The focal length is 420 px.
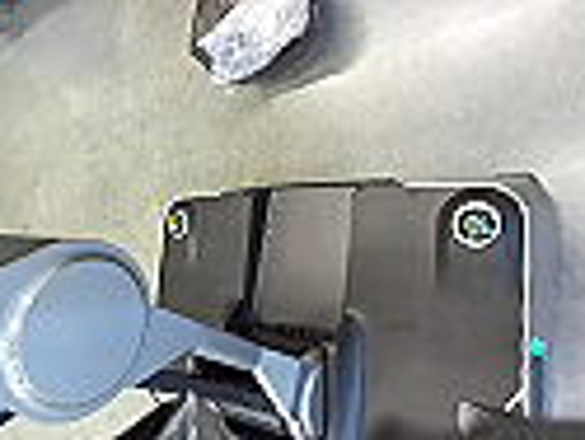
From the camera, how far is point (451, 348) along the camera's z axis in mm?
536

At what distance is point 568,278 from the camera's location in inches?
28.48

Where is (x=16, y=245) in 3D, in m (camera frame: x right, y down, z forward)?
(-0.206, 0.019, 0.304)

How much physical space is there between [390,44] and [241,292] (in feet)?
1.94

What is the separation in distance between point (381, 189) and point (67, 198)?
133.9cm

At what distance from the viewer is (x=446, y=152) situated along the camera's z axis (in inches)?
32.69

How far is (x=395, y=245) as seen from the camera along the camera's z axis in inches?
23.26

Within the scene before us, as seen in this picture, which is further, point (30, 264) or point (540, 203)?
point (540, 203)

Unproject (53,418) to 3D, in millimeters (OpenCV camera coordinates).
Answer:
(-174, 145, 298)

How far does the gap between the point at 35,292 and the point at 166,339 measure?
138 mm

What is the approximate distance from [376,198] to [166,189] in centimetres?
81.0

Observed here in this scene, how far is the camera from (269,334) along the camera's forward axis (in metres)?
0.69

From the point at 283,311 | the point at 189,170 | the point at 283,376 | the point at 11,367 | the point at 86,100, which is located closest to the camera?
the point at 11,367

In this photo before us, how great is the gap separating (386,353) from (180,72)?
99.2 cm

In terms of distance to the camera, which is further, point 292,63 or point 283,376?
point 292,63

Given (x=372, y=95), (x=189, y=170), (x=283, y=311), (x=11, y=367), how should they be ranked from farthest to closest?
(x=189, y=170), (x=372, y=95), (x=283, y=311), (x=11, y=367)

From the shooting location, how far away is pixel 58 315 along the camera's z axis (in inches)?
11.59

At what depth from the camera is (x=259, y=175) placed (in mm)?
1061

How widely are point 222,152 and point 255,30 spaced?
0.34 meters

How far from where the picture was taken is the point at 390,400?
56.1 centimetres

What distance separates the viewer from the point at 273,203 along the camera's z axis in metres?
0.78

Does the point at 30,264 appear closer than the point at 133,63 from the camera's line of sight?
Yes

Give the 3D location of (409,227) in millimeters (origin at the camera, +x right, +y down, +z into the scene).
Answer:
(158, 10, 583)
